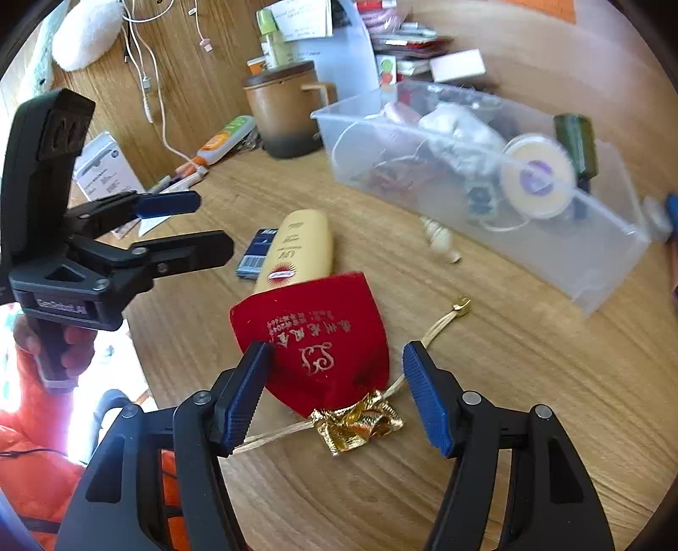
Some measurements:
Estimate the camera's range to the spot at pixel <415, 215>. -> 7.7 inches
Please report the distance between the lens and the spot at pixel <390, 311>. -> 5.9 inches
Would you say the spot at pixel <358, 147> lies more than 12 inches from where the camera is? Reply YES or NO. -> NO
Depth to the spot at pixel <463, 417>, please. -> 2.6 inches
How far is the spot at pixel <395, 487> from where the picture was taken? -> 3.6 inches
